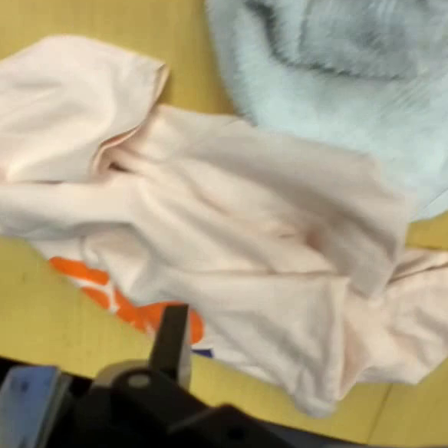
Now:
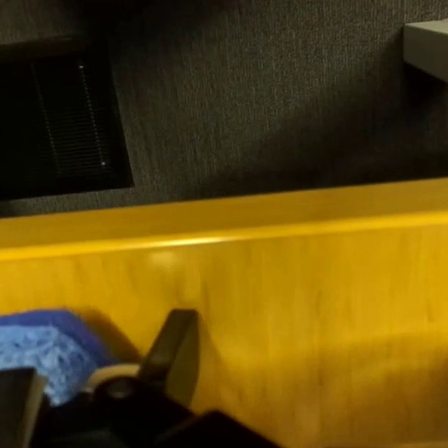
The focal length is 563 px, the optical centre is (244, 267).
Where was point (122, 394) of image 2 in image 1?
on the gripper
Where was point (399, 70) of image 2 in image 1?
out of view
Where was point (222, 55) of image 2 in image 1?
out of view
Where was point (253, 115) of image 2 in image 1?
out of view
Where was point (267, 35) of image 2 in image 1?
out of view
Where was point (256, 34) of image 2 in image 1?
out of view
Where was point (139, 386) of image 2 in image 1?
on the gripper
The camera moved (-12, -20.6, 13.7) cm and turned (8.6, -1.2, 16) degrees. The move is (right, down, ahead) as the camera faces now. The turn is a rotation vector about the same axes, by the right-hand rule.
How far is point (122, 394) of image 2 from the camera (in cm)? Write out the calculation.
Same point in image 1: it moves with the camera, so can't triangulate
Estimated depth ~ 11.0 cm
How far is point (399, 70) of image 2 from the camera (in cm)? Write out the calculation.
Same point in image 1: out of view, so can't triangulate
Estimated depth ~ 82.4 cm
